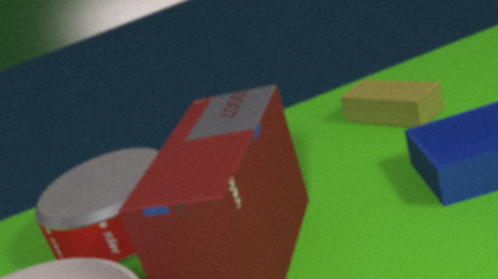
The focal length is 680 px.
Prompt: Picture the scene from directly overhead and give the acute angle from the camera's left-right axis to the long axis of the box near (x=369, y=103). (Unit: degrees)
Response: 43°

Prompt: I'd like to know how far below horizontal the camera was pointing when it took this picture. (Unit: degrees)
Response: 23°

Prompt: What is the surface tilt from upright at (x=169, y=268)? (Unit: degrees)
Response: 0°

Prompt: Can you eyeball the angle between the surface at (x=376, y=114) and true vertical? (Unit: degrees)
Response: 0°

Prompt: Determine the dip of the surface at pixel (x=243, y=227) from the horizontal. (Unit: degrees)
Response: 90°

